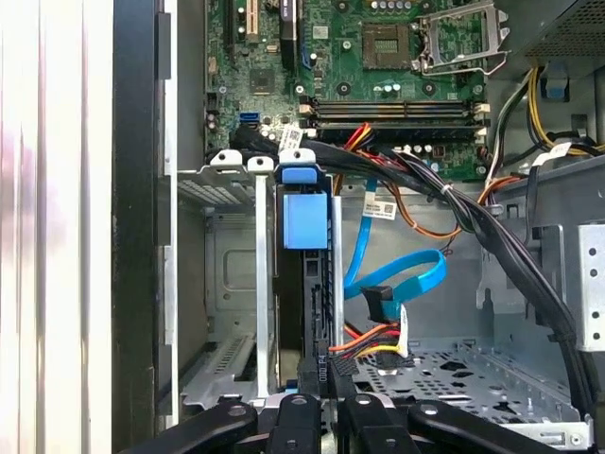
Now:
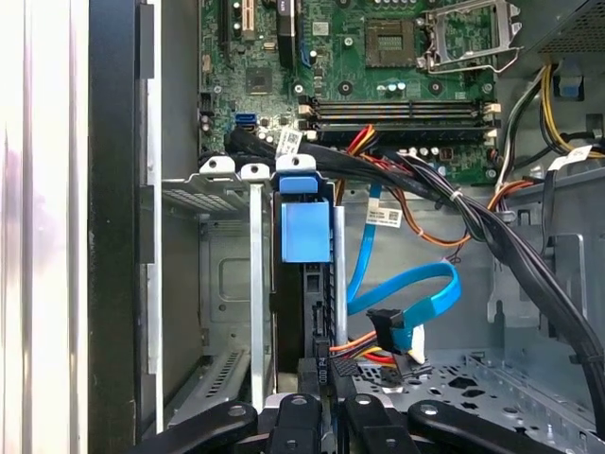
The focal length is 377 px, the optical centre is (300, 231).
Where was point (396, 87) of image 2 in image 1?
[392, 88]
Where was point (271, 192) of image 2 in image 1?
[274, 185]
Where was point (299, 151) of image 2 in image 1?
[300, 147]
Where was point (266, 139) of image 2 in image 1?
[268, 136]
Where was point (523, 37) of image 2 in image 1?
[511, 41]
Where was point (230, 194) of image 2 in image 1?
[236, 186]
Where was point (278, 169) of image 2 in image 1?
[281, 162]
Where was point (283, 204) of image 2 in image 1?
[285, 196]
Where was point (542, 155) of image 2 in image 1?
[529, 153]
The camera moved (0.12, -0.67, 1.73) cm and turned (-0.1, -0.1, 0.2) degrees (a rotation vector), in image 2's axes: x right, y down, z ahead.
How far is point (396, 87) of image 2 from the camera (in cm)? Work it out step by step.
Same point in image 1: (392, 88)
Lens distortion: small
Without the rotation = (392, 88) rotated by (0.1, 0.1, -0.2) degrees = (392, 87)
Shift in x = 392 − 396 = -4 px, too small to triangulate
Depth ≈ 30.7 cm
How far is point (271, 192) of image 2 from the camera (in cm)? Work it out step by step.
Same point in image 1: (274, 185)
Lens distortion: small
Without the rotation = (274, 185) rotated by (0.1, 0.1, -0.2) degrees = (274, 184)
Shift in y = 184 − 192 = -8 px, too small to triangulate
Depth ≈ 17.3 cm
